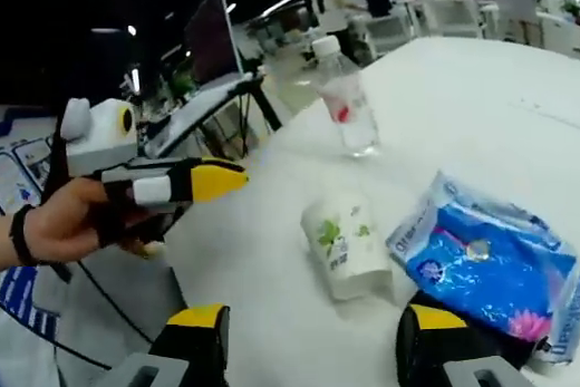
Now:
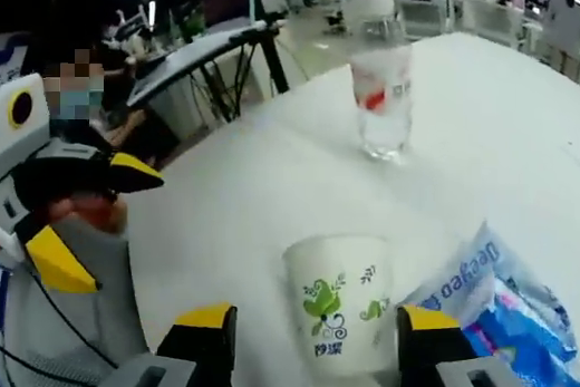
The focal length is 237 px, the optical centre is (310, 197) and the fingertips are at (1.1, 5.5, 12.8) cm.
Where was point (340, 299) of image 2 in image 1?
[339, 227]
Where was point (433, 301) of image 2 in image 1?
[411, 231]
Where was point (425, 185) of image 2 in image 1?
[397, 164]
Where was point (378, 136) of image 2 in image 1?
[353, 140]
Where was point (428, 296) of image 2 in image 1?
[409, 229]
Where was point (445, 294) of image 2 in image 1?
[419, 221]
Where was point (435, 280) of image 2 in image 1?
[411, 219]
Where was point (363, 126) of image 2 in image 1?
[342, 136]
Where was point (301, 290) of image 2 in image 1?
[315, 234]
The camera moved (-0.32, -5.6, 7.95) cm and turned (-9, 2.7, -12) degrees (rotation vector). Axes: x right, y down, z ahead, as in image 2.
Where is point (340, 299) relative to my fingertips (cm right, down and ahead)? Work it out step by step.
Same point in image 1: (339, 227)
Lens distortion: small
With the camera's turn undone = (339, 227) rotated by (9, -2.7, 12) degrees = (325, 194)
Disparity in y = 194 − 299 = -105 px
Pixels from centre = 194 − 197 = -3 px
Depth = (focal length × move down − pixels from centre × move ahead) / disparity = (237 × (-5.6) − (-3) × 7.95) / (-105) = (-1327.2 − (-23.85)) / (-105) = -1303.35 / (-105) = 12.4 cm
Right of the camera ≈ 1.7 cm
Down from the camera ≈ 5.8 cm
From the fingertips = (right, down, depth) − fingertips = (1.7, 5.8, 12.4) − (1.1, 5.5, 12.8) = (0.6, 0.3, -0.4) cm
If I closed now, would that point be between the fingertips? yes
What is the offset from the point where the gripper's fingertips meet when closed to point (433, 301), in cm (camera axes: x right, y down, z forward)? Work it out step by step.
Same point in image 1: (411, 231)
Lens distortion: too large to triangulate
Estimated depth ≈ 14.3 cm
Right of the camera ≈ 8.9 cm
Down from the camera ≈ 7.6 cm
From the fingertips = (right, down, depth) − fingertips = (8.9, 7.6, 14.3) − (1.1, 5.5, 12.8) = (7.8, 2.1, 1.5) cm
If I closed now, would that point be between the fingertips? no
